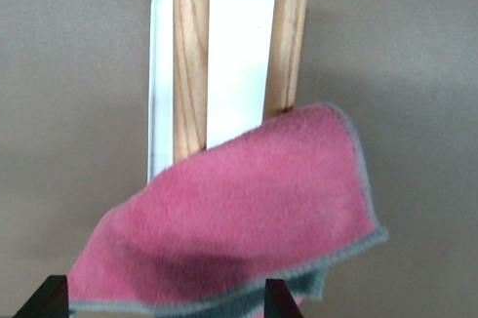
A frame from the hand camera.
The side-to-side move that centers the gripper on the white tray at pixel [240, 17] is 45 mm to the right.
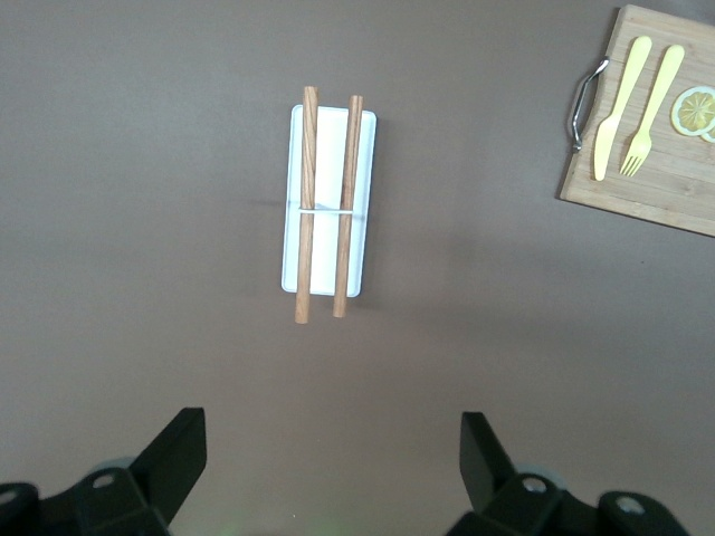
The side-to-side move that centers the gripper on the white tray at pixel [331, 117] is 27 mm to the left.
